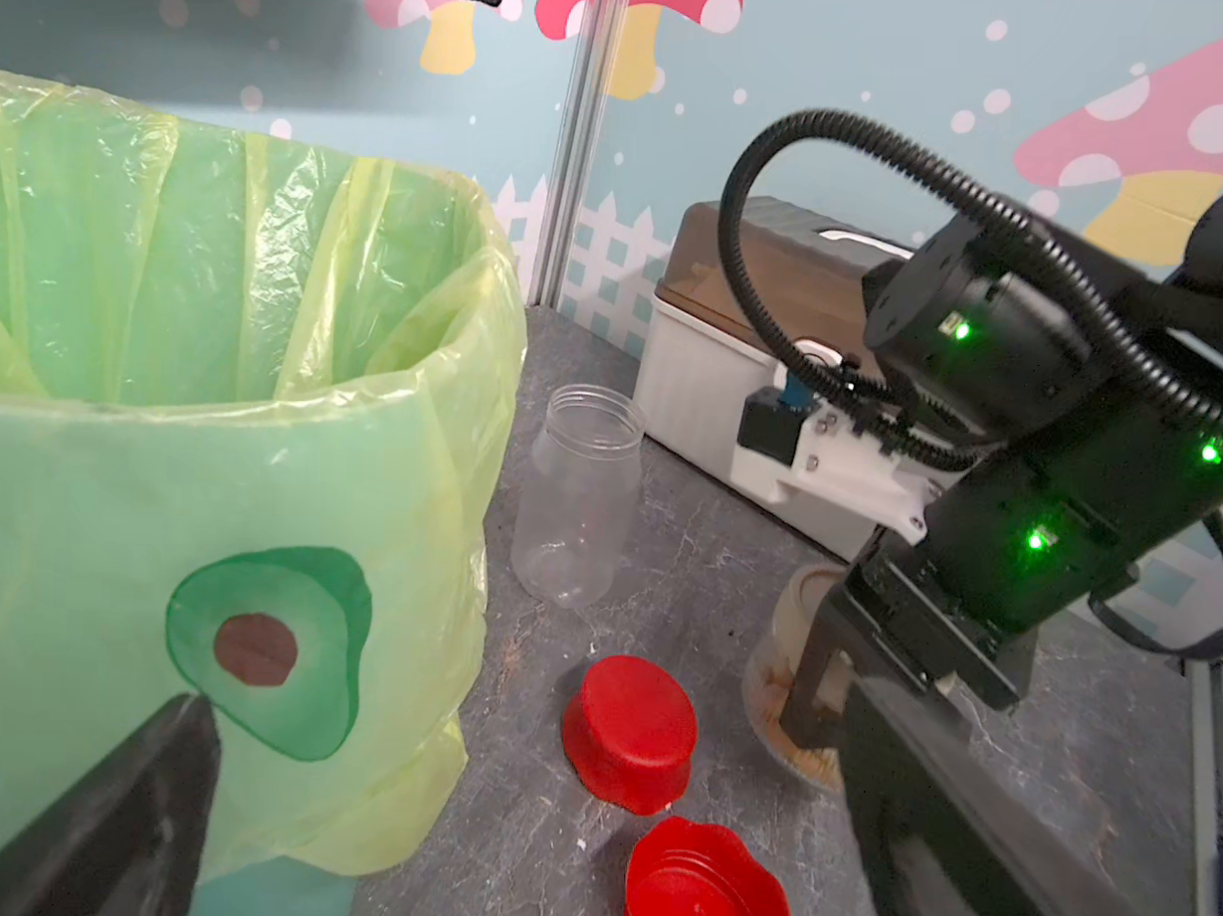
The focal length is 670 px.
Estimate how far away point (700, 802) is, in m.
0.349
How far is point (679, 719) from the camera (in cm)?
35.5
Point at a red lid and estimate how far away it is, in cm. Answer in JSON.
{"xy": [627, 714], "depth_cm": 35.1}
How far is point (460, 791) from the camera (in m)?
0.329
